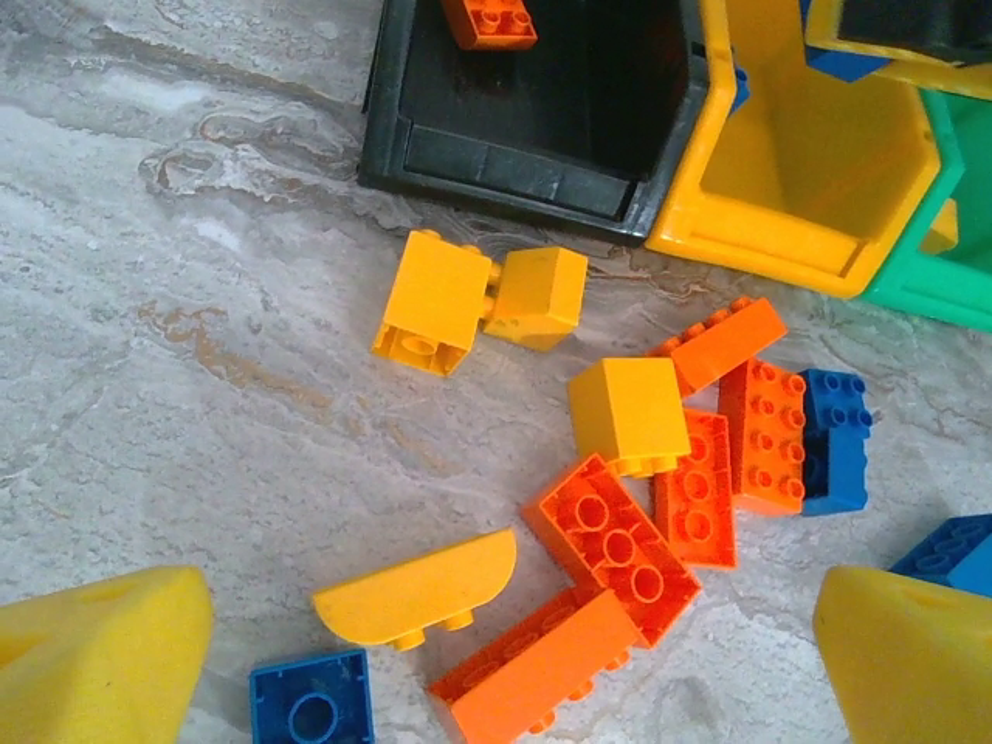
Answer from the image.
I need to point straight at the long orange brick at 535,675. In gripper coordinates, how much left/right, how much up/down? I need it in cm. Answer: Move the gripper 1 cm to the right and 9 cm down.
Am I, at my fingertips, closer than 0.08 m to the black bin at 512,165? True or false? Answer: False.
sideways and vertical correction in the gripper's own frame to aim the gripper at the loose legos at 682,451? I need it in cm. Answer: The in-plane displacement from the gripper axis to the loose legos at 682,451 amounts to 6 cm to the right and 5 cm down.
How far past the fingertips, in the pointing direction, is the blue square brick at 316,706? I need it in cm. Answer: 5 cm forward.
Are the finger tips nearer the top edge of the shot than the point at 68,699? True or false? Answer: True.
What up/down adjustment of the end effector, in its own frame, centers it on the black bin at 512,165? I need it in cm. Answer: The TCP, moving up or down in the tool frame to center on the black bin at 512,165, needs to go 4 cm up.
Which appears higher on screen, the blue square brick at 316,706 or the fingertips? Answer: The fingertips are higher in the photo.
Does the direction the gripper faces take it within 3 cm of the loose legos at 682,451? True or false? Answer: False.
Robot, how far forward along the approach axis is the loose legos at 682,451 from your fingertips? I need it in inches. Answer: 5 in ahead.
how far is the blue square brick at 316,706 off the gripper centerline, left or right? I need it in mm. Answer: Estimate: 56 mm to the left.
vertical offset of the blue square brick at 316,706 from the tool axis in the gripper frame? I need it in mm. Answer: Go 92 mm down.
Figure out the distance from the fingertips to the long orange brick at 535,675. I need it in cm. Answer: It's 11 cm.
